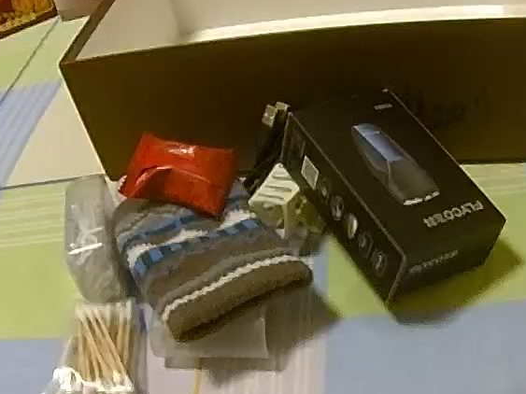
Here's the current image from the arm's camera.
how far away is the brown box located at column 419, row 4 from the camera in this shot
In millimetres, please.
Looks like 654 mm.

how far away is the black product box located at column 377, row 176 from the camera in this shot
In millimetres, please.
Looks like 405 mm.

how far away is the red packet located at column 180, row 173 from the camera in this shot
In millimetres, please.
Looks like 432 mm.

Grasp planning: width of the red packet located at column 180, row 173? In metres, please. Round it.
Looks like 0.04 m.

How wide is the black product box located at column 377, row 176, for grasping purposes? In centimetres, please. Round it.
9 cm

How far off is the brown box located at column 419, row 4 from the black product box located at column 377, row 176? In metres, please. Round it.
Best guess: 0.34 m.

